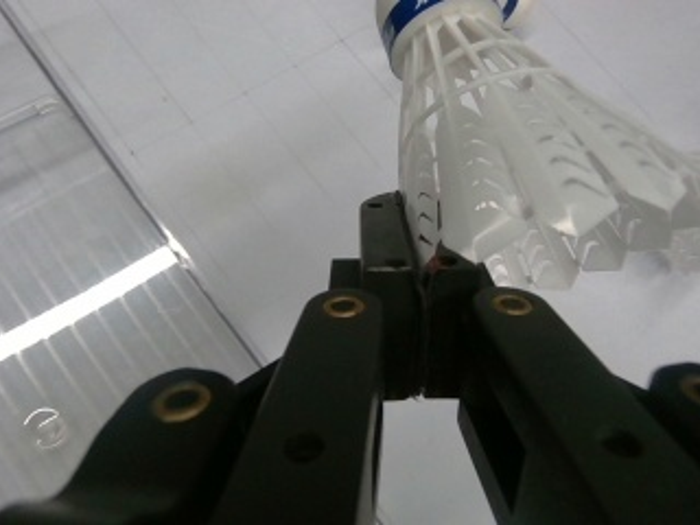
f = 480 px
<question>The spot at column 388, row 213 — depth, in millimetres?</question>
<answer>118</answer>
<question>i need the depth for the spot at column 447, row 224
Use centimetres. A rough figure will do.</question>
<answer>10</answer>
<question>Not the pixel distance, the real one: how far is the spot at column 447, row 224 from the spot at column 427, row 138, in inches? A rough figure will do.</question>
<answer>1</answer>
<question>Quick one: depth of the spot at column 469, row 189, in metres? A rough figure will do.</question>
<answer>0.10</answer>
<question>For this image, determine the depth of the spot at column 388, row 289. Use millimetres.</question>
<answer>89</answer>
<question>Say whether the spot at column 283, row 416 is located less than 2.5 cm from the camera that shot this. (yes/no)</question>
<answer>No</answer>
